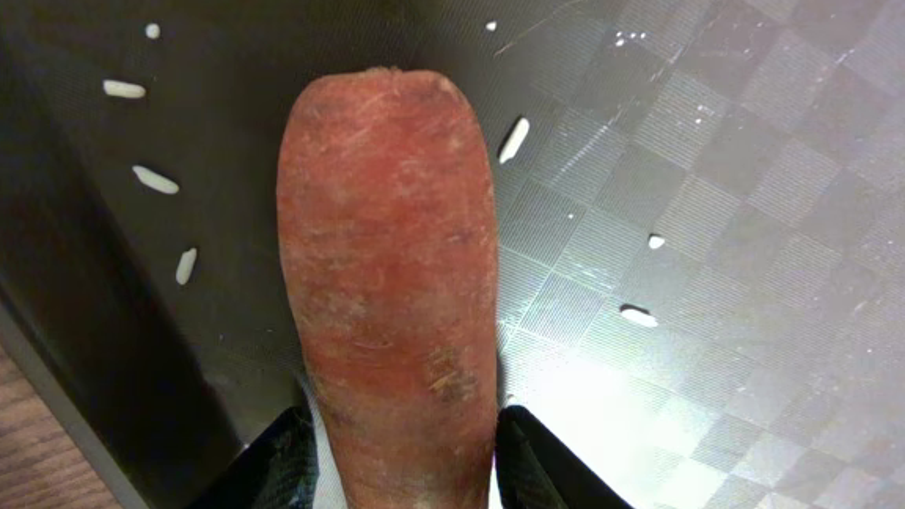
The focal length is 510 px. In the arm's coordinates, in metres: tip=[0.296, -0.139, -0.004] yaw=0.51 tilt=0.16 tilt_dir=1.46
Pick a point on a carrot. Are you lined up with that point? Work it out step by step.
Carrot: pixel (387, 183)
Where the gripper would land: (400, 432)
Gap right in the image ≈ -0.003 m
Gap up in the image ≈ 0.051 m
Image right, in the arm's axes = (cos(yaw), sin(yaw)) = (cos(0.51), sin(0.51)) = (0.873, 0.488)
Image up, in the arm's axes = (-sin(yaw), cos(yaw)) = (-0.488, 0.873)
Move = gap right × image right + gap up × image up = -0.003 × (0.873, 0.488) + 0.051 × (-0.488, 0.873) = (-0.028, 0.043) m
New position = tip + move = (0.296, -0.139) + (-0.028, 0.043) = (0.268, -0.096) m
Distance to move = √((-0.028)² + 0.043²) = 0.051 m
Lined up (within 0.02 m)? 0.051 ≥ 0.02, so no
